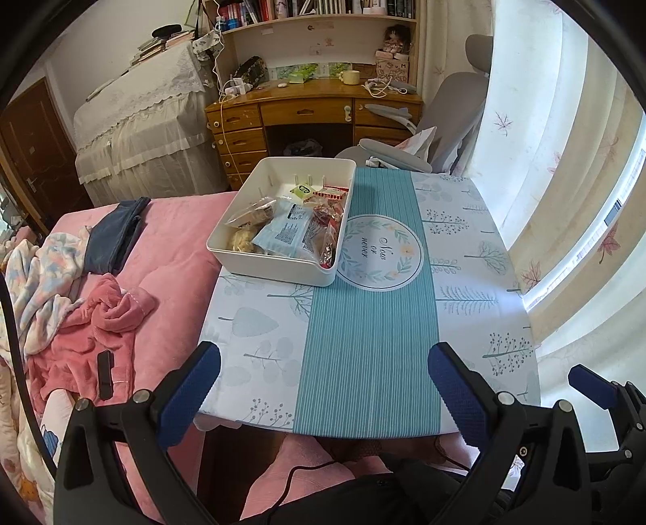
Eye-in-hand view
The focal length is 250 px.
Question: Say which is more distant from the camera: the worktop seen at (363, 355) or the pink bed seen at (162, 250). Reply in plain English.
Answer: the pink bed

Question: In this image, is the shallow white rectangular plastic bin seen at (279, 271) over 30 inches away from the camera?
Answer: No

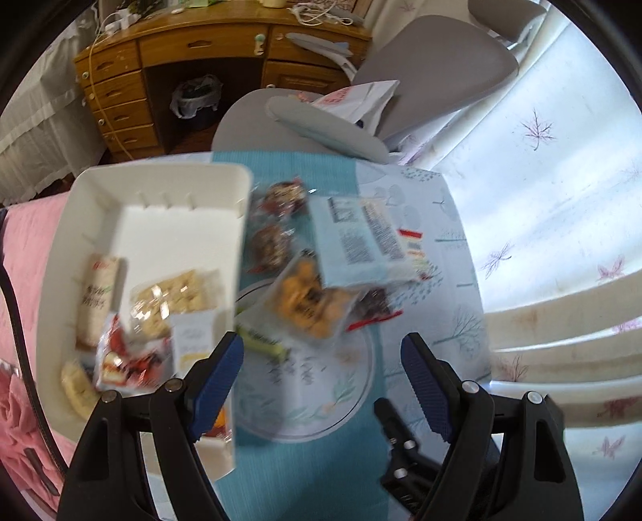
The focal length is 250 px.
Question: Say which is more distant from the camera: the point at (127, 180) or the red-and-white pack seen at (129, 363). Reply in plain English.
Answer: the point at (127, 180)

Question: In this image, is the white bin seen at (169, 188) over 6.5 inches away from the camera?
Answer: Yes

